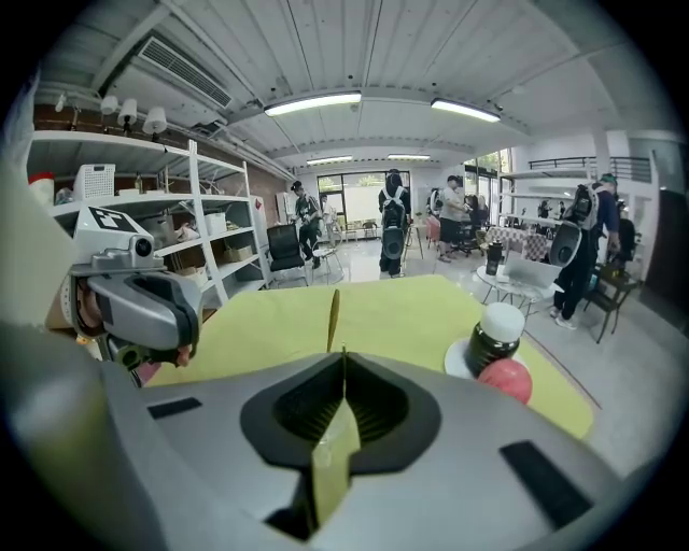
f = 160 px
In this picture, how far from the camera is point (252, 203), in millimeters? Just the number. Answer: 2000
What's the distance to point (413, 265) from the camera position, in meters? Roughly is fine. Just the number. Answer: 2.82
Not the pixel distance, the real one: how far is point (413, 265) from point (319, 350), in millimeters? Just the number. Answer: 2855
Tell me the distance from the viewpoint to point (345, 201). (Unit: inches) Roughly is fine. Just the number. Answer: 166
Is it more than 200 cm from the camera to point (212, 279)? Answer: no
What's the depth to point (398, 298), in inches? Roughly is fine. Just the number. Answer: 17
